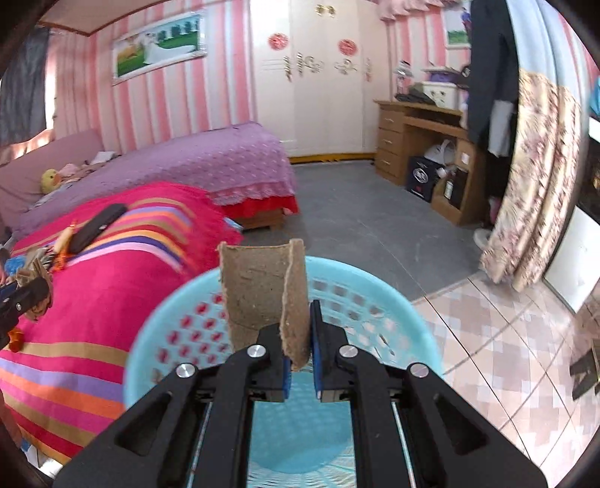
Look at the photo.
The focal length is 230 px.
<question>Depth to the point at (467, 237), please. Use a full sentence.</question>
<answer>In camera coordinates, the point at (467, 237) has a depth of 1147 mm.</answer>
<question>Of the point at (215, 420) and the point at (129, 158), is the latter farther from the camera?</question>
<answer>Yes.</answer>
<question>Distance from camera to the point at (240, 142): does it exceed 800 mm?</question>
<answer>Yes.</answer>
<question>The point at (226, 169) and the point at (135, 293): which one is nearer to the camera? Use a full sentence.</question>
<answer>The nearer to the camera, of the point at (226, 169) and the point at (135, 293), is the point at (135, 293).</answer>
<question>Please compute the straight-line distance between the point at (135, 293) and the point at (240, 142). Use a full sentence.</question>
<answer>The point at (135, 293) and the point at (240, 142) are 992 mm apart.</answer>
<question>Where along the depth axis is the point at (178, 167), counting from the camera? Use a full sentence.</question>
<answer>From where the picture was taken, the point at (178, 167) is about 913 mm away.</answer>
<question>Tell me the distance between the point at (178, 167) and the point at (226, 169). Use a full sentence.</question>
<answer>Going straight from the point at (178, 167) to the point at (226, 169) covers 232 mm.</answer>
